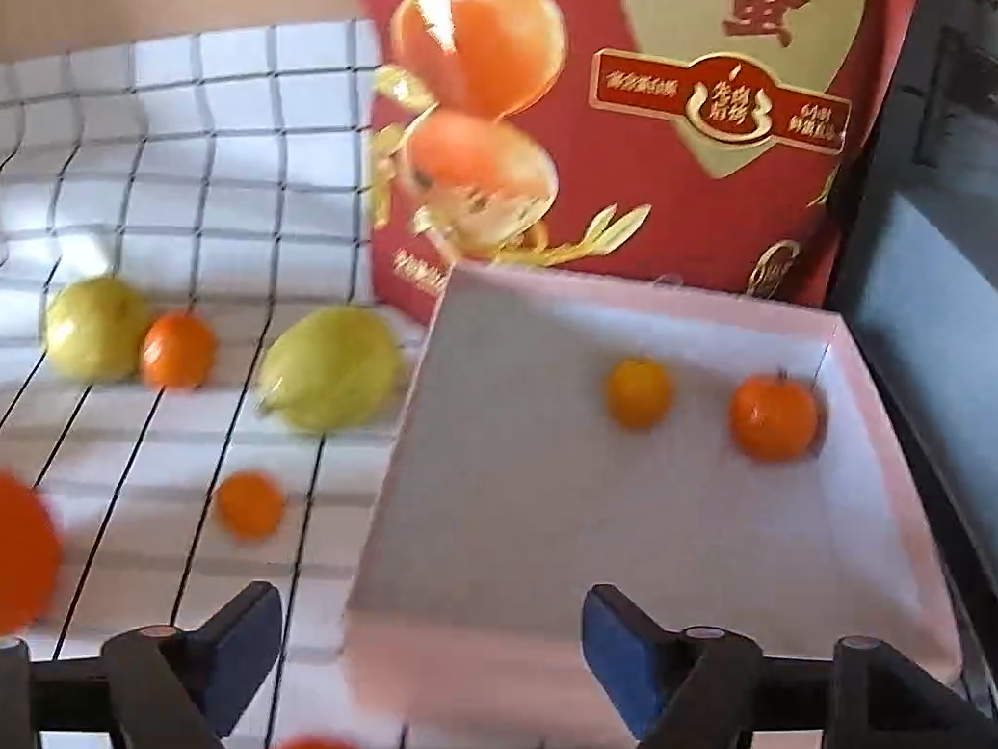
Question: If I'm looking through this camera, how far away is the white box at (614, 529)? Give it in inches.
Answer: about 11.7 inches

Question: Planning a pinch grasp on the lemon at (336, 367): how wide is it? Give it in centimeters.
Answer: about 7.0 centimeters

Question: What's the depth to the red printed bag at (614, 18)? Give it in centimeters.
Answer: about 25.5 centimeters

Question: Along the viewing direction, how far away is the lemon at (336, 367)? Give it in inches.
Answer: about 12.2 inches

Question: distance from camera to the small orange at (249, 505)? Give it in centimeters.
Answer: about 28.4 centimeters

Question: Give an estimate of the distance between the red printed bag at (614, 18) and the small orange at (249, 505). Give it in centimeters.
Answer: about 25.1 centimeters

